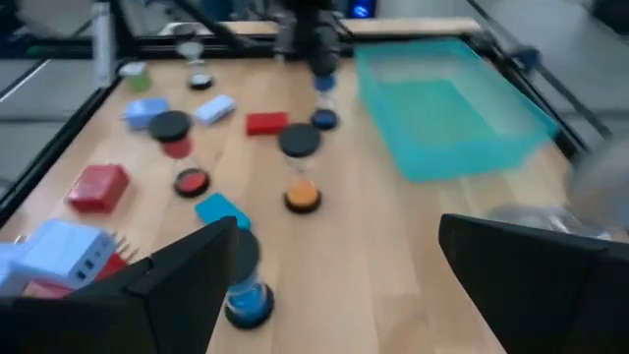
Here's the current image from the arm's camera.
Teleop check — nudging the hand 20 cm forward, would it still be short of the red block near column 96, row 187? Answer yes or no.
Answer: yes
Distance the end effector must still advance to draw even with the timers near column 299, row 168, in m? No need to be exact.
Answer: 0.22
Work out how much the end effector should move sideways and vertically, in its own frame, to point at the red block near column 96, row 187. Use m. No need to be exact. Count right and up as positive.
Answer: [-0.27, -0.09]
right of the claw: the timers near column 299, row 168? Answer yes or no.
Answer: no
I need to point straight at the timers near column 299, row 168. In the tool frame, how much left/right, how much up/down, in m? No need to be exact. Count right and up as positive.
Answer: [-0.03, -0.06]
